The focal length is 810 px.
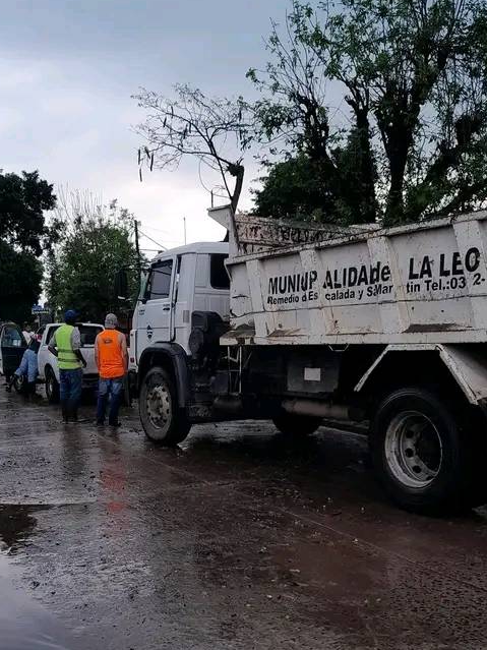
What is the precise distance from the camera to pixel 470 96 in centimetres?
1586

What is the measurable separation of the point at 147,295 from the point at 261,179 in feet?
27.7

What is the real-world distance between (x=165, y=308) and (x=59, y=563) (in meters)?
5.27

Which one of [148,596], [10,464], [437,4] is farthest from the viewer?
[437,4]

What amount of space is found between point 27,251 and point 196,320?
4377 centimetres

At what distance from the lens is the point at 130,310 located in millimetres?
14341

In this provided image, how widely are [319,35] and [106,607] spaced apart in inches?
544

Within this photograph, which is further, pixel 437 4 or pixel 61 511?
pixel 437 4

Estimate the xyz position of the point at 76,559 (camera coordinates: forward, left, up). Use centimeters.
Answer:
(526, 111, -156)

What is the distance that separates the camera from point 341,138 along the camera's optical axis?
670 inches

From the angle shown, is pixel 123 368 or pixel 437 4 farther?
pixel 437 4

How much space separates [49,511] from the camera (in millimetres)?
6624

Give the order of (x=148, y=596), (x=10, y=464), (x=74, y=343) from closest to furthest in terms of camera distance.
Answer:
(x=148, y=596)
(x=10, y=464)
(x=74, y=343)

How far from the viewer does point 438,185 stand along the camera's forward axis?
1545 centimetres

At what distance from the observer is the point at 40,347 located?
1772 cm

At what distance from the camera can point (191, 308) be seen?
32.1ft

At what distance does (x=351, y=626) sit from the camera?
4.16m

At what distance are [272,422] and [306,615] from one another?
7.97 metres

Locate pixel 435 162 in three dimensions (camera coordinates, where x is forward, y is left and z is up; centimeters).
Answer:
(1624, -375, 317)

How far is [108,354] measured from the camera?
38.8 ft

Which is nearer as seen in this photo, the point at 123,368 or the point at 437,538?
the point at 437,538

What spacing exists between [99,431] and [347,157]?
8.35 m

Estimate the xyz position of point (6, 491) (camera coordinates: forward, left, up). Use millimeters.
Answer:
(7359, 2204, -1551)
